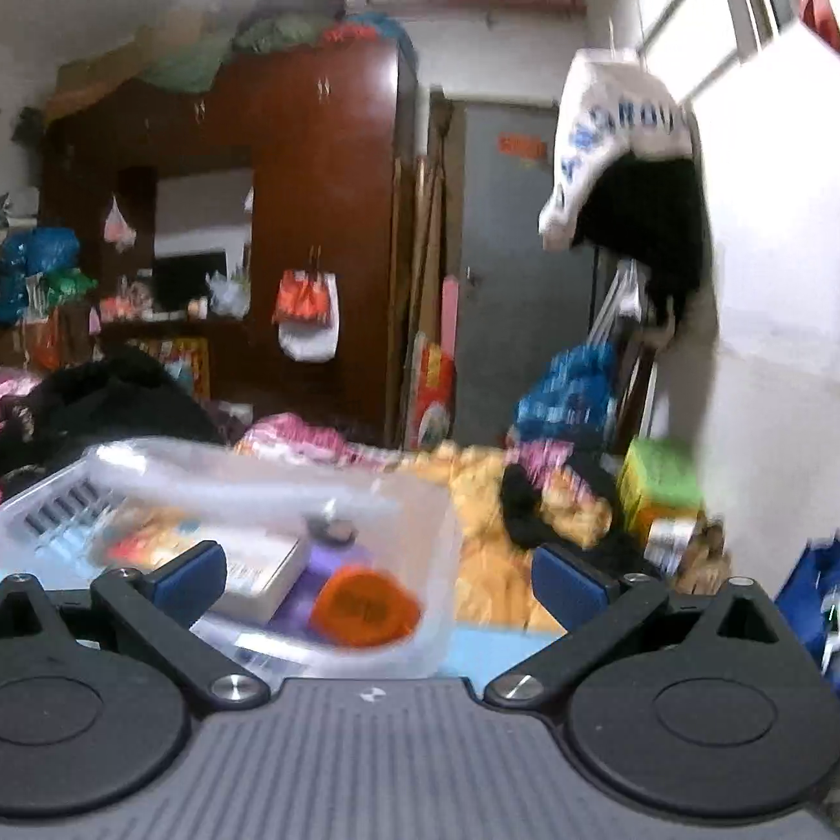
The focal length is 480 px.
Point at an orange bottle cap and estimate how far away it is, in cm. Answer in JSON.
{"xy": [367, 609], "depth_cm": 19.1}
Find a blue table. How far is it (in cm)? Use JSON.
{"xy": [489, 646], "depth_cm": 34.5}
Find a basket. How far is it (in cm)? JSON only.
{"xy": [30, 516], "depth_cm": 25.8}
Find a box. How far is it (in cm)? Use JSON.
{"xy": [256, 568], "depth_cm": 26.1}
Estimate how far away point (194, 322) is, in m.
2.58
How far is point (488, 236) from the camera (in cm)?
236.0
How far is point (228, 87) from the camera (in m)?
2.07
